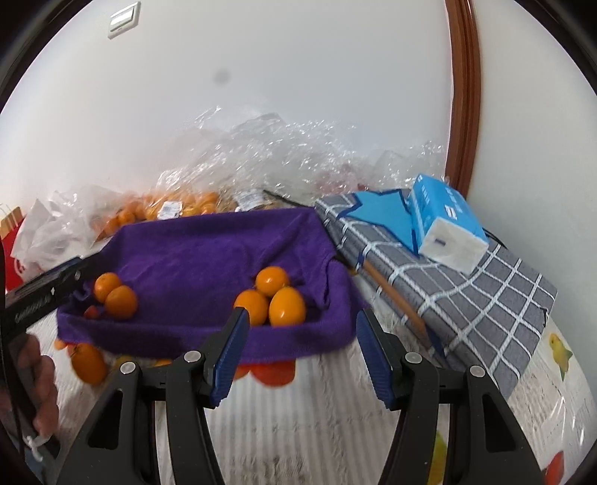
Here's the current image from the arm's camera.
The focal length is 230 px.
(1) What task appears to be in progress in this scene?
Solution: Moving orange fruit into or out of a tray
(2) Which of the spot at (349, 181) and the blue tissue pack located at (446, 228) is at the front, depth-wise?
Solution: the blue tissue pack located at (446, 228)
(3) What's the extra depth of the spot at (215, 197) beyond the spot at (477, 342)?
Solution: 10.0 in
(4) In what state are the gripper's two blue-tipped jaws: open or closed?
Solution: Open
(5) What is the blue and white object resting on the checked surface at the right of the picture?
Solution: A pack of tissues
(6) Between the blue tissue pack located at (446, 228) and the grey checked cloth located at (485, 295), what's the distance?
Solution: 3.9 in
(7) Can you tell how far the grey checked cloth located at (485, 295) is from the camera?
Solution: 8.2 in
